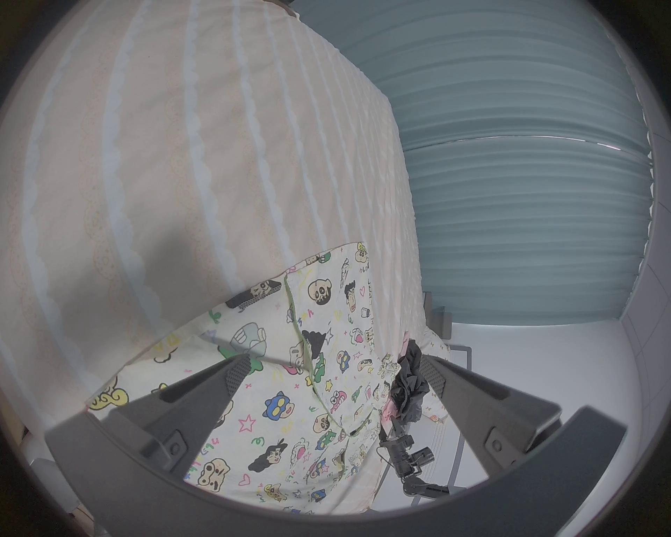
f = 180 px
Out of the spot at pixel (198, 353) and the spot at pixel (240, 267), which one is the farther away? The spot at pixel (240, 267) is further away.
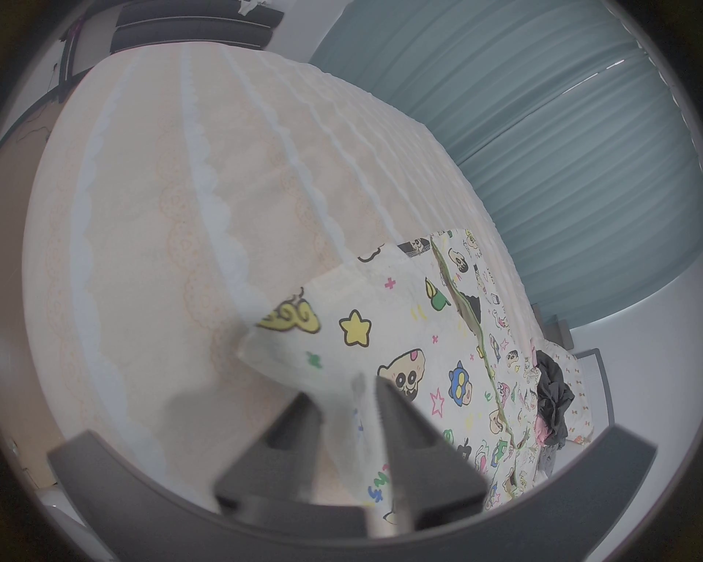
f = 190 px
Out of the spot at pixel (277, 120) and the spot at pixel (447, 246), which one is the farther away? The spot at pixel (447, 246) is further away.
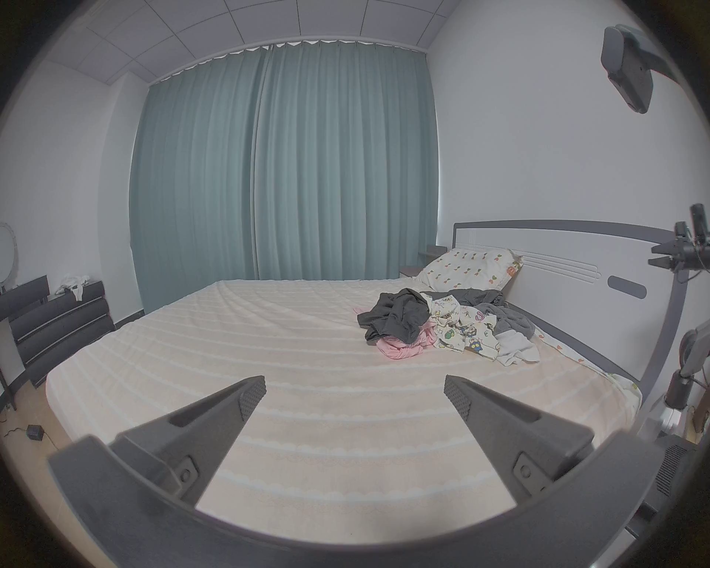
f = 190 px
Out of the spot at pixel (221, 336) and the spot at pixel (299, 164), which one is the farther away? The spot at pixel (299, 164) is further away.
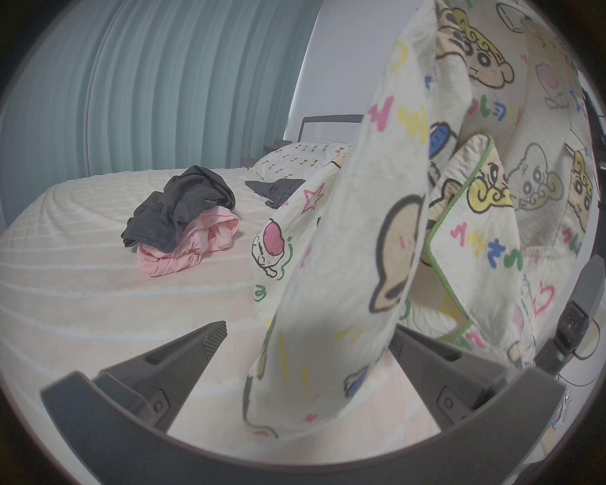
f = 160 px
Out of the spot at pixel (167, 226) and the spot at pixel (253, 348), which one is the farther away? The spot at pixel (167, 226) is further away.
